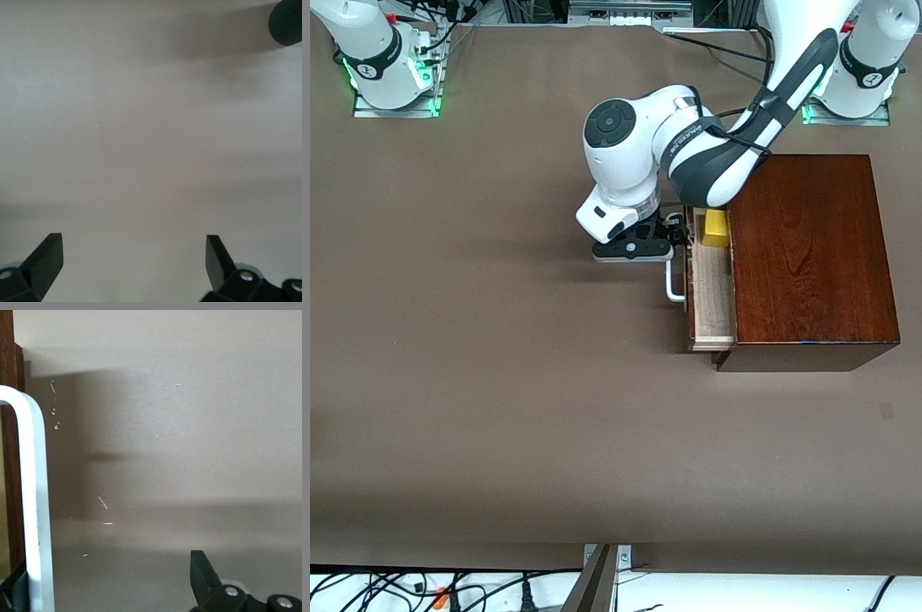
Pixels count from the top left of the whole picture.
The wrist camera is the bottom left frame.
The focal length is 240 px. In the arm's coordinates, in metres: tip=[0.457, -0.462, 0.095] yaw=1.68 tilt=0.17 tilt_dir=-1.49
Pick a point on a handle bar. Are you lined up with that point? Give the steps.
Handle bar: pixel (35, 499)
Going straight down, the gripper lands at: (141, 512)
Gap right in the picture: about -0.029 m
Gap up in the picture: about 0.049 m
Picture right, in the arm's axes = (cos(yaw), sin(yaw)) = (cos(1.68), sin(1.68)) = (-0.109, 0.994)
Picture up, in the arm's axes = (-sin(yaw), cos(yaw)) = (-0.994, -0.109)
Move = gap right * picture right + gap up * picture up = -0.029 * (-0.109, 0.994) + 0.049 * (-0.994, -0.109) = (-0.046, -0.034) m
New position = tip + move = (0.457, -0.462) + (-0.046, -0.034) = (0.411, -0.496) m
Length of the move = sqrt((-0.046)^2 + (-0.034)^2) = 0.057 m
Lined up (within 0.02 m)? 0.057 >= 0.02, so no
